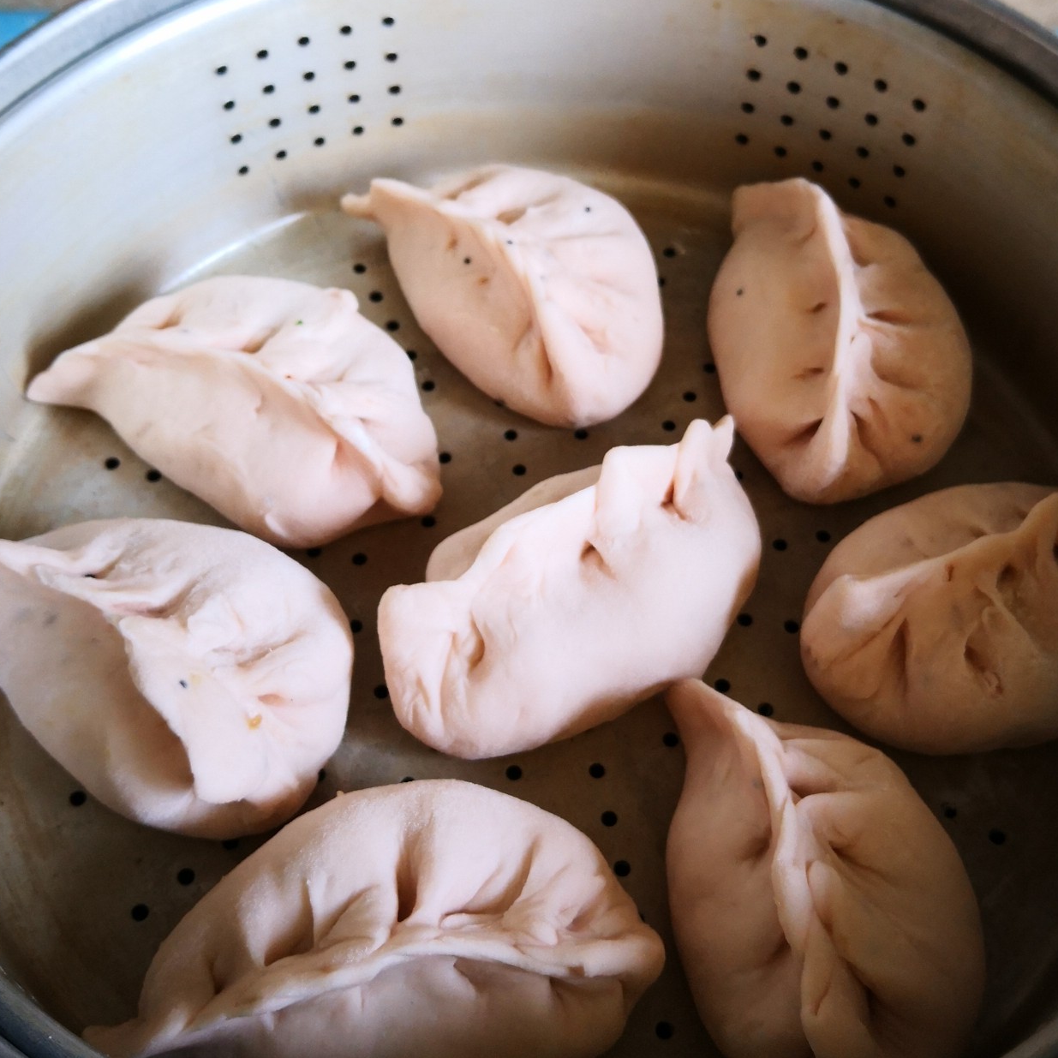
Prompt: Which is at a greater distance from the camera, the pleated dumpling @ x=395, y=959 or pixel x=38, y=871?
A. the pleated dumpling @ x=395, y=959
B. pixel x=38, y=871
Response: B

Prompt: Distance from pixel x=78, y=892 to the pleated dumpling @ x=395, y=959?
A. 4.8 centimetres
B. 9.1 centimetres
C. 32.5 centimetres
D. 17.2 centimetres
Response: B

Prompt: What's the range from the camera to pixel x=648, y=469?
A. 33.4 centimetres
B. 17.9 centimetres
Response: A

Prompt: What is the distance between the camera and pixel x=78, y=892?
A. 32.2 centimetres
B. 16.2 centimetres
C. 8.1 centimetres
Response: A

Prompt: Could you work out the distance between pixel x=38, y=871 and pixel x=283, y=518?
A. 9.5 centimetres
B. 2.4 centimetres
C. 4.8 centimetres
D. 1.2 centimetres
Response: A

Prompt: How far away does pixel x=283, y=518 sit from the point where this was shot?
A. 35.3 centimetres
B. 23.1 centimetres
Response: A

